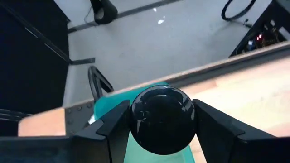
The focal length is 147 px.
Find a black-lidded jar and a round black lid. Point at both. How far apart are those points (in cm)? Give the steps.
Black-lidded jar: pixel (163, 118), depth ≈ 8.9 cm
Round black lid: pixel (163, 108), depth ≈ 9.0 cm
Difference in the image plane ≈ 0.6 cm
Depth difference = 9.0 - 8.9 = 0.1 cm
Straight-line distance = √(difference in the image plane² + depth difference²) = √(0.6² + 0.1²) = 0.6 cm
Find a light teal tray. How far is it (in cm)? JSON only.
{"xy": [113, 102], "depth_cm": 23.4}
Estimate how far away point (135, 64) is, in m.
1.282
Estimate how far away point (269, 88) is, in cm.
27.4
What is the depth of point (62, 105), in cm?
117.8
